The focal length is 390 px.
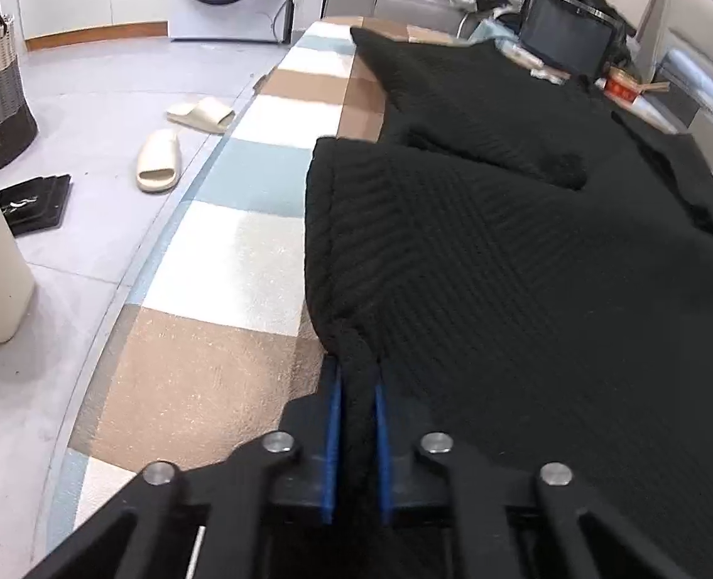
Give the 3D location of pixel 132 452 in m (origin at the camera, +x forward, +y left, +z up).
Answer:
(0.119, 0.082, -0.061)

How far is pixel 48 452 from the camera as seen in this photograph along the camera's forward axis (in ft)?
1.715

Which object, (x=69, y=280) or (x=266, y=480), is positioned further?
(x=69, y=280)

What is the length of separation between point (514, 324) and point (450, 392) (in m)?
0.047

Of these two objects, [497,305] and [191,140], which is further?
[191,140]

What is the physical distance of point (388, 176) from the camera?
172 millimetres

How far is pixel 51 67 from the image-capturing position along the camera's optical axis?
5.031 ft

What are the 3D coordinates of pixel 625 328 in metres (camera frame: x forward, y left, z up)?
(0.182, -0.151, -0.023)

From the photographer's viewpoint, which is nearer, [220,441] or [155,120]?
[220,441]

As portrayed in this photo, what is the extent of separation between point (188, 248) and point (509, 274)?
157mm

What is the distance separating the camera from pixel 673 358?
17.8 centimetres

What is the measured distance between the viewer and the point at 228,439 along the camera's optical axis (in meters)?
0.132

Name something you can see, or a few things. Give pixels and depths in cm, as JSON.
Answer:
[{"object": "black ribbed knit garment", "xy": [526, 262], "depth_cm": 18.1}, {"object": "checked carpet", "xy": [218, 200], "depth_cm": 20.9}, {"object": "tablet", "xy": [566, 36], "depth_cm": 78.1}]

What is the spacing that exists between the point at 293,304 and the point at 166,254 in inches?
2.78

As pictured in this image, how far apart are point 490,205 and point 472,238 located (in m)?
0.024

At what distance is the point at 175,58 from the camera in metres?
1.614

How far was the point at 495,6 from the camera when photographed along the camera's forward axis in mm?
1306

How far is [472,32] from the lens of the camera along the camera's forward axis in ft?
4.467
